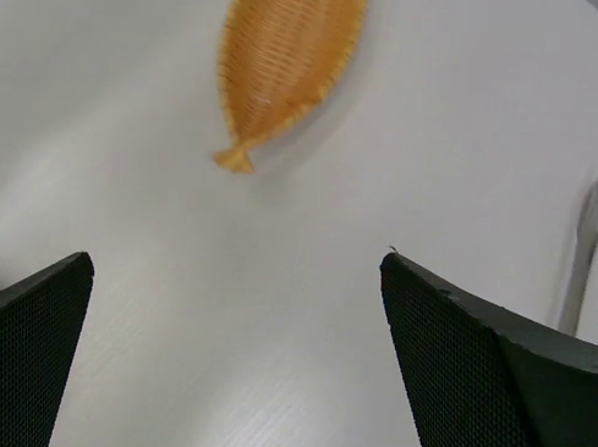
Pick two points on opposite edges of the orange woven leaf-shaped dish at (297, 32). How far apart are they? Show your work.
Actual size ≈ 11.0 cm
Edge pixels: (230, 7), (350, 59)
Apparent size = sqrt((350 - 230)^2 + (59 - 7)^2) = 131 px
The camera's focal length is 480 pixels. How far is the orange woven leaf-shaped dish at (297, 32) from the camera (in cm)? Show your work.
Distance from the camera = focal length * actual size / apparent size = 480 * 11.0 / 131 = 40.3 cm
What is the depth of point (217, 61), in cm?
40.8
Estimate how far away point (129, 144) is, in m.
0.389
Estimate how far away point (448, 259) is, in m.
0.380
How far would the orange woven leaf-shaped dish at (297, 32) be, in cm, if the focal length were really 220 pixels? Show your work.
Distance from the camera = focal length * actual size / apparent size = 220 * 11.0 / 131 = 18.5 cm
